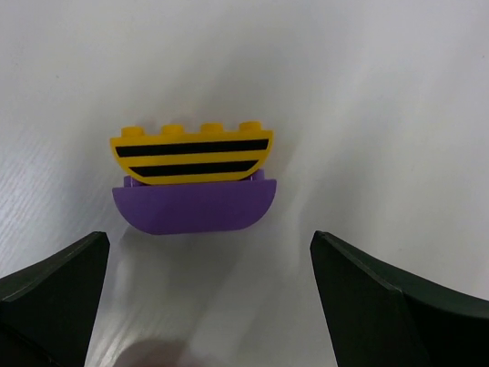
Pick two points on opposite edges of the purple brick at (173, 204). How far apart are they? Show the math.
Physical size ≈ 6.0 cm
Edges: (116, 207), (273, 199)
Apparent size = √((273 − 116)² + (207 − 199)²) = 157 px
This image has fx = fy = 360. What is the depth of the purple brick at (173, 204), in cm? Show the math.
Depth = focal length × physical size / apparent size = 360 × 6.0 / 157 = 13.8 cm
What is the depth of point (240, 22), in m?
0.171
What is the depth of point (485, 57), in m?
0.177
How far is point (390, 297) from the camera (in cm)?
8.5
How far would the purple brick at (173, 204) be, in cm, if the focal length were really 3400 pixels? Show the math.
Depth = focal length × physical size / apparent size = 3400 × 6.0 / 157 = 129.9 cm
